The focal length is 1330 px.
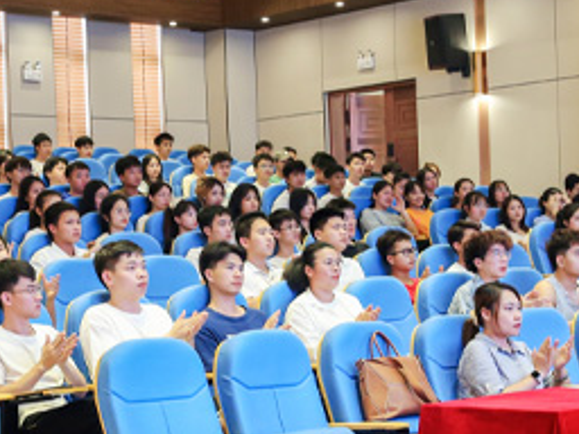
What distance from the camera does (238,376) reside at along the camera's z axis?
4296mm

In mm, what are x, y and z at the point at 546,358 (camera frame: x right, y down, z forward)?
(847, 467, 4520)

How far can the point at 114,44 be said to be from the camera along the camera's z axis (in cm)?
1465

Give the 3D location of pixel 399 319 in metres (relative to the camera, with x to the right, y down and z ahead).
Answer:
(0.45, 0.42, 5.52)

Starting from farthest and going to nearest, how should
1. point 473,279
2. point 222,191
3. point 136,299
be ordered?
point 222,191
point 473,279
point 136,299

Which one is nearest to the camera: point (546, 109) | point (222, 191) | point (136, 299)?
point (136, 299)

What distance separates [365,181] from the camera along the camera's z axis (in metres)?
10.8

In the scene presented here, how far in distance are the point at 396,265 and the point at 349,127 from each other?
8.71 m

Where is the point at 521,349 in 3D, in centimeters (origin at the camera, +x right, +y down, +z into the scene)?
(80, 46, 472)

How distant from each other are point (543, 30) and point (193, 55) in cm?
425

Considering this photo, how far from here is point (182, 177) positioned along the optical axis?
1085 centimetres

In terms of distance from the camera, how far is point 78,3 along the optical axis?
13.8 metres

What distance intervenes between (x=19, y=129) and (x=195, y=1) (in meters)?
2.64

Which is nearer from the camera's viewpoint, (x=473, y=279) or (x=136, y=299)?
(x=136, y=299)

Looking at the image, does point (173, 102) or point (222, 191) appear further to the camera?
point (173, 102)

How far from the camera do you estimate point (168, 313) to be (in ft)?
16.8

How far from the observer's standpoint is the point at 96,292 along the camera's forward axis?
4964 mm

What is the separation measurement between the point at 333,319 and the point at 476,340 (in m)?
0.73

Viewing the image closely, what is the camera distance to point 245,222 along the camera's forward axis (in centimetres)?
627

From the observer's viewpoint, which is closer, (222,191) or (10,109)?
(222,191)

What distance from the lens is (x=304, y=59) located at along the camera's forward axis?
49.9ft

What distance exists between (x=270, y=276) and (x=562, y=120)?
7.44 meters

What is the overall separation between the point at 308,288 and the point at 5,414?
1663 mm
